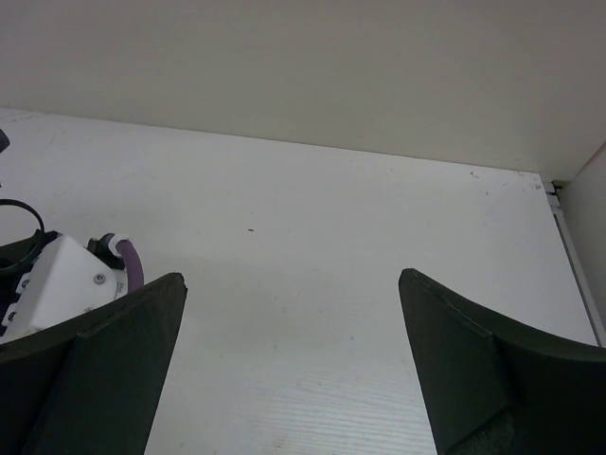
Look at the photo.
Input: How far does point (102, 218) lie from the point of view of this shot (inches)?
Output: 20.3 inches
Input: How far off is point (585, 379) from point (150, 230) (inches)?
Output: 20.4 inches
Input: How far from the camera would you say point (305, 27) is (inches)?
Output: 18.3 inches
Input: So how far away from us is point (150, 230) in this picture (inches)?
Output: 19.9 inches
Input: Quick one: depth of point (585, 379) (inches)?
Output: 1.9 inches
